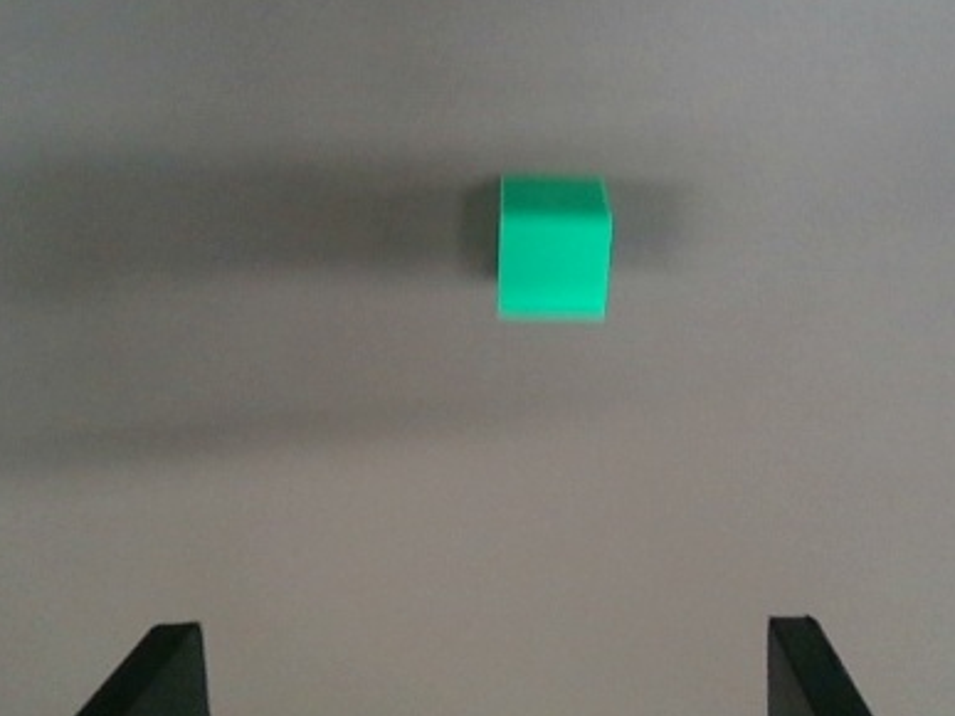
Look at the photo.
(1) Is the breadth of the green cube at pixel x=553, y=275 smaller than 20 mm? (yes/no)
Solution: no
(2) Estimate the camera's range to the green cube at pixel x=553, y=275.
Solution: 30.6 cm
